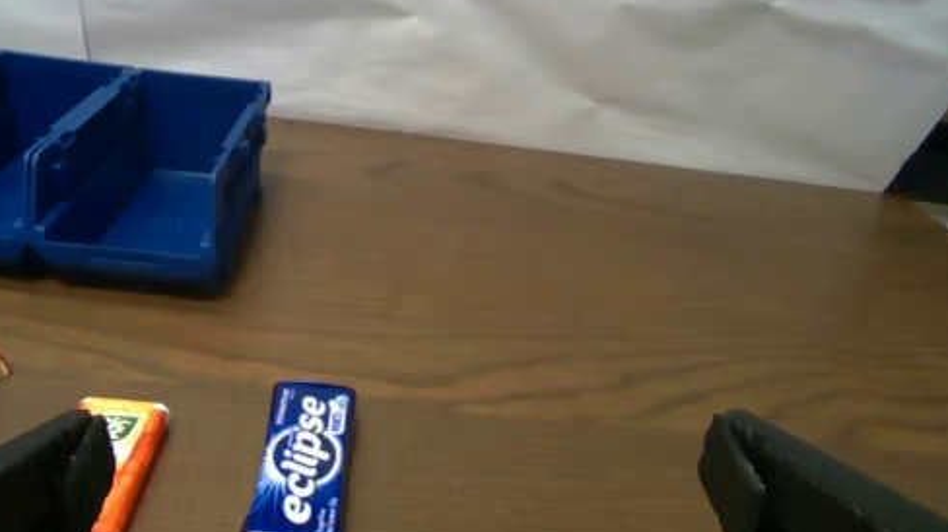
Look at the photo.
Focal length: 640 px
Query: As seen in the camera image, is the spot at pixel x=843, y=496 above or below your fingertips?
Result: below
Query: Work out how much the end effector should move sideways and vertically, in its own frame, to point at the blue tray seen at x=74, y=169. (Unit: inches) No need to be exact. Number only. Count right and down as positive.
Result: -8, 3
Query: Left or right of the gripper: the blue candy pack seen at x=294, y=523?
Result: left
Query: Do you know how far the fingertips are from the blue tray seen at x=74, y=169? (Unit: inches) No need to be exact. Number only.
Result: 13
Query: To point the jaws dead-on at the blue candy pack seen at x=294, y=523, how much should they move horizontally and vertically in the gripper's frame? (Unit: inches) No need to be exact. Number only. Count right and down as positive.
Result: -2, 5
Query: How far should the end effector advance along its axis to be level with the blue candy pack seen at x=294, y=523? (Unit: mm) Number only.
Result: 77
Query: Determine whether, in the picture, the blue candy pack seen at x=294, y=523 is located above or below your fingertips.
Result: below
